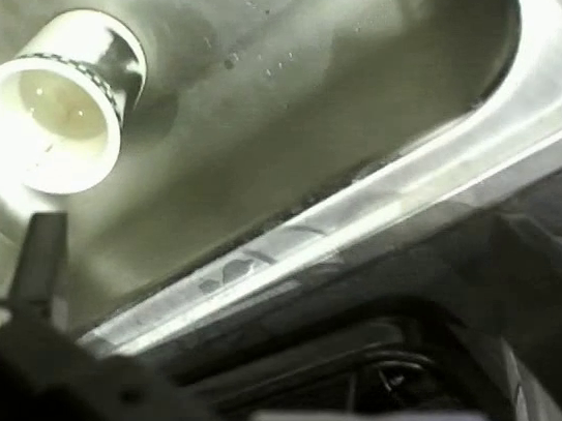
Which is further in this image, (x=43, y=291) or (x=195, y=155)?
(x=195, y=155)

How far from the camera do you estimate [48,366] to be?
0.098 m

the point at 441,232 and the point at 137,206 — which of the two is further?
the point at 137,206

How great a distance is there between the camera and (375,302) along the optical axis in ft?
1.315

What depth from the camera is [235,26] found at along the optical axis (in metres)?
0.442

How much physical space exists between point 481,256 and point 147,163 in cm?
21.9

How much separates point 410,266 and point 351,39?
0.129m

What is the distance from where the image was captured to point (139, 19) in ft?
1.456

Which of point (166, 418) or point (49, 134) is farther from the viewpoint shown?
point (49, 134)

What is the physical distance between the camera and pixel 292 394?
1.226ft

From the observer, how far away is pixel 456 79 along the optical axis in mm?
350

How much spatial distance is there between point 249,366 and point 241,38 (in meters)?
0.187

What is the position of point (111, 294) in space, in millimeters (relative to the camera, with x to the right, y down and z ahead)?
(-103, 51, 455)

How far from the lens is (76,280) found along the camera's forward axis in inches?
19.47

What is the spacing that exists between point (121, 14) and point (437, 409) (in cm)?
27.4

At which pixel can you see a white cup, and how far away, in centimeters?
[54, 109], 41.8 centimeters

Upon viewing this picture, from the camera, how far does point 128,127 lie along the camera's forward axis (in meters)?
0.485

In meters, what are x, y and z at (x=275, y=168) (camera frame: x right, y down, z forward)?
(-0.004, -0.023, 0.414)
